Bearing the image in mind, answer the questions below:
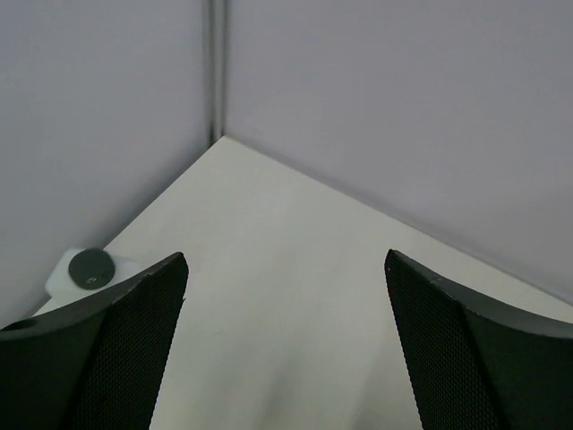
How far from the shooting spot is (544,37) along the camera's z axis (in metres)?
0.37

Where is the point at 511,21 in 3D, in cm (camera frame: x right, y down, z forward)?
(24.2, -21.3, 37.7)

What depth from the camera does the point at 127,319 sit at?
0.09 metres

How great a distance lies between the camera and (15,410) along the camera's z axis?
60 mm

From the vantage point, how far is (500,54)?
40.1 centimetres

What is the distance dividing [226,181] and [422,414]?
54.0 cm

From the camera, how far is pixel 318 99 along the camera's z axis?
0.55 m

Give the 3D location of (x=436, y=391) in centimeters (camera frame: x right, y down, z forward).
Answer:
(4.1, 4.9, 9.8)

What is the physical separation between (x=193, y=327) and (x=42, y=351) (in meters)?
0.42

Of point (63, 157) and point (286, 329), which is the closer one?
point (63, 157)

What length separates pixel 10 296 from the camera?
429 mm

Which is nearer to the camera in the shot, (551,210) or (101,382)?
(101,382)

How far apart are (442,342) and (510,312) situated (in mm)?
19

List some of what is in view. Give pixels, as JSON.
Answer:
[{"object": "clear bottle", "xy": [90, 270]}]

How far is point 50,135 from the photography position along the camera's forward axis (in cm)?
37.4

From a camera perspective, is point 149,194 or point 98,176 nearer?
point 98,176

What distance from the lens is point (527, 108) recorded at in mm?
427
